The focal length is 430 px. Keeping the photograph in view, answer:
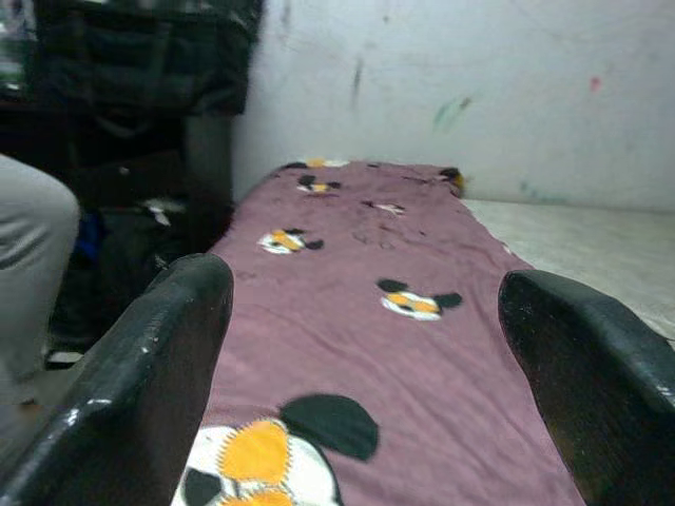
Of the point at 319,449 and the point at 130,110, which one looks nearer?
the point at 319,449

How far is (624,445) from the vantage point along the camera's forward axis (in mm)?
62

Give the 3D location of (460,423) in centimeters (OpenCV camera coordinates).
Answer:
(11.9, 17.4, 43.2)

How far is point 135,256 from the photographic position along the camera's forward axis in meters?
0.944

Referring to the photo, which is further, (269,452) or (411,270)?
(411,270)

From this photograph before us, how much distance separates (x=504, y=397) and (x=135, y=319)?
47.7 centimetres

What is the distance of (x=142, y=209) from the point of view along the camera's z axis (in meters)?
1.070

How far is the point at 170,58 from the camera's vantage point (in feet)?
3.059

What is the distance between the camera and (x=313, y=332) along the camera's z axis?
0.582 m

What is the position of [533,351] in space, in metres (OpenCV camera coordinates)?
(0.039, 0.021, 0.088)

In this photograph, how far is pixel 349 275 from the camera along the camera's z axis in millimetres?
753

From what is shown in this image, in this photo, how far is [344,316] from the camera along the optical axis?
2.054 feet

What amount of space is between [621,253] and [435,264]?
1.680 feet

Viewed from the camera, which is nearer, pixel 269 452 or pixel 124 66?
pixel 269 452

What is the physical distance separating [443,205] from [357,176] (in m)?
0.270

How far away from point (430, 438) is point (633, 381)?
38.8 centimetres

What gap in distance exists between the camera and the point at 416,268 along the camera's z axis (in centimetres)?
79.5

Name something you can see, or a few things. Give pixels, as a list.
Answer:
- white wall (443, 74)
